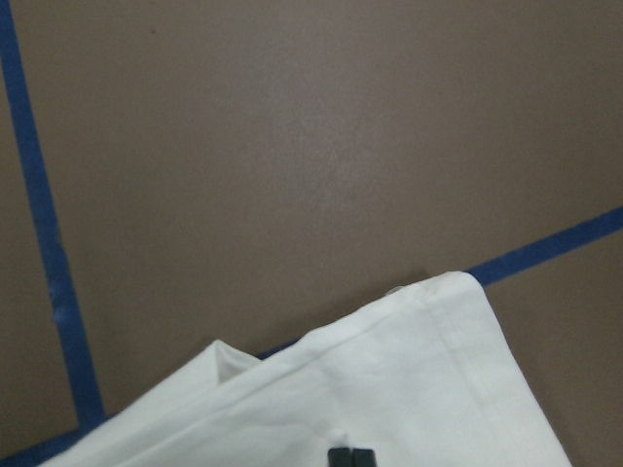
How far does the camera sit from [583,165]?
22.7 centimetres

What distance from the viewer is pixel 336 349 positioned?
0.183m

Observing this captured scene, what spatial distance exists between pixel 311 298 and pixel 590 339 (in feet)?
0.396

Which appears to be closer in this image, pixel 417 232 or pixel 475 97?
pixel 417 232

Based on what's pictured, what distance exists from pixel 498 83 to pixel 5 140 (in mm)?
254

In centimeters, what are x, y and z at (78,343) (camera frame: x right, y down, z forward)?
(-9.5, 4.5, 18.2)

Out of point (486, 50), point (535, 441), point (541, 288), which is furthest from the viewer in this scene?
point (486, 50)

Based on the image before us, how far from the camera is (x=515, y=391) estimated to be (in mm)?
183

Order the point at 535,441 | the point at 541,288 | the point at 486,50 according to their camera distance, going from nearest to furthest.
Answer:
the point at 535,441
the point at 541,288
the point at 486,50

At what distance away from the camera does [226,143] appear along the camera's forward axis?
8.72 inches

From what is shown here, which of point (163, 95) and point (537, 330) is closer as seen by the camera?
point (537, 330)

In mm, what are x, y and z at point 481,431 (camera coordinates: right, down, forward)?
(67, 79, 179)

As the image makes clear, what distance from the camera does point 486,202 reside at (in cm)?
21.6

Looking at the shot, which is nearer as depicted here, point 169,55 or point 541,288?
point 541,288

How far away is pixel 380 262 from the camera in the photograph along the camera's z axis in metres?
0.202

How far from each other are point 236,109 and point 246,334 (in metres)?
0.114

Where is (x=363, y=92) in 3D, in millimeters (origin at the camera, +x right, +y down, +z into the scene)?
(27, -73, 238)

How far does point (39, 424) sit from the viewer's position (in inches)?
6.68

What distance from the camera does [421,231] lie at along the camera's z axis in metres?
0.209

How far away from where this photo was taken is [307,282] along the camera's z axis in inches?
7.74

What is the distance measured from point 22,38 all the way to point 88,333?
16.8 cm

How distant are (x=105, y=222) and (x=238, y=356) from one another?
0.086m

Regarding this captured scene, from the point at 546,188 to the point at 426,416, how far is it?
12.5cm
